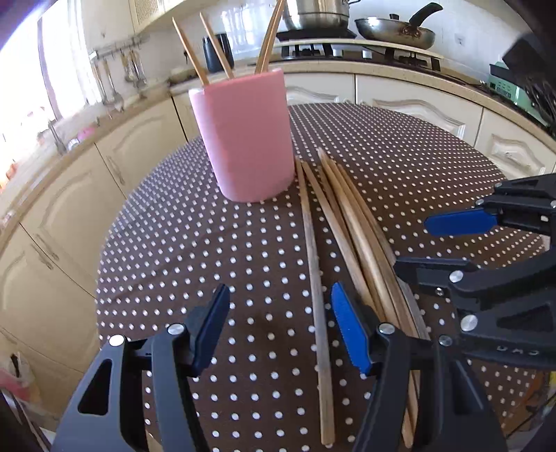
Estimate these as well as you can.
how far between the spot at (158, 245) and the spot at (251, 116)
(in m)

About 0.138m.

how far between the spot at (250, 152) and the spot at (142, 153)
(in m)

About 0.843m.

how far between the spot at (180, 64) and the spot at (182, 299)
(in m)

About 1.716m.

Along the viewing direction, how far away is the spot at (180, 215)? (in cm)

About 20.1cm.

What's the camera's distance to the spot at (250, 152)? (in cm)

About 15.7cm.

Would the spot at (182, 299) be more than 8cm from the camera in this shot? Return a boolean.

True

